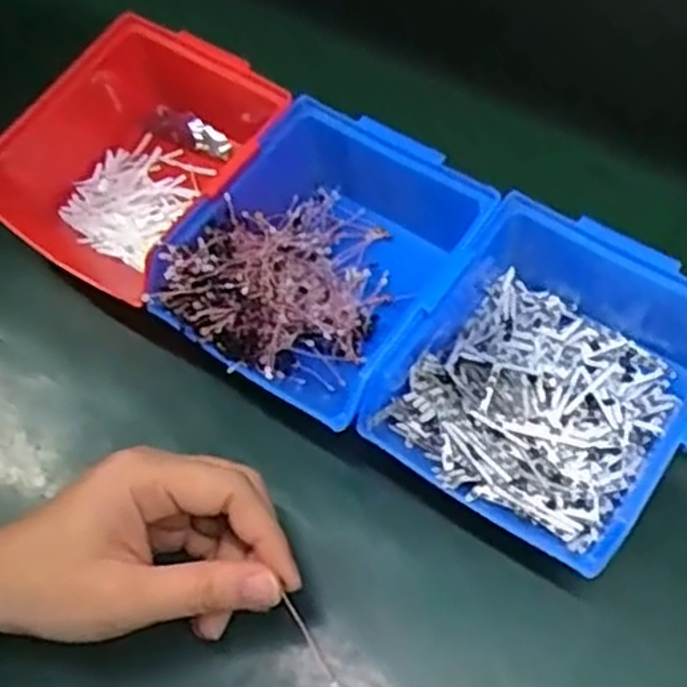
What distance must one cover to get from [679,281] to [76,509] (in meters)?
0.275

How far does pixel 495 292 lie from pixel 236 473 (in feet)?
0.546

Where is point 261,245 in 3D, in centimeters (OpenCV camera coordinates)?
(-4.1, -4.9, 44.6)

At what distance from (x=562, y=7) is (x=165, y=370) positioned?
16.66 inches

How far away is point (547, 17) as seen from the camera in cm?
67.2

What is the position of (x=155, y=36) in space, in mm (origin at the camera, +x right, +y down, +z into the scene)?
(-111, -181, 525)

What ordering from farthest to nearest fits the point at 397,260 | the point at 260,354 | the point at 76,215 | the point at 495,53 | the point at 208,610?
the point at 495,53 > the point at 76,215 > the point at 397,260 > the point at 260,354 > the point at 208,610

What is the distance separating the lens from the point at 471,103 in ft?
2.382

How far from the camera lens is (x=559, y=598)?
39.9cm

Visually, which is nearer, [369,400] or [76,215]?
[369,400]

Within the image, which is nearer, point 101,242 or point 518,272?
point 518,272

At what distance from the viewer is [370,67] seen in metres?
0.685

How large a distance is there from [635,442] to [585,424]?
0.024 meters

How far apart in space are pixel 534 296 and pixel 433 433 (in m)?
0.098

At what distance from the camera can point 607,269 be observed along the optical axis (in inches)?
17.48

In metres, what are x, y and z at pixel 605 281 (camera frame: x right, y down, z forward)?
(0.132, -0.031, 0.447)

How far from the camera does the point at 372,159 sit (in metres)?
0.470

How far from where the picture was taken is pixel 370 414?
398 millimetres

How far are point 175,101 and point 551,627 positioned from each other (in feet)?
1.184

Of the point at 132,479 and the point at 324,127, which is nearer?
the point at 132,479

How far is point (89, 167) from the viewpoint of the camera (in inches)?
21.09

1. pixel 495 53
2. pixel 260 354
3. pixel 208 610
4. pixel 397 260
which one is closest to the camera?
pixel 208 610

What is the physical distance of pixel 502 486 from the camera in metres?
0.390
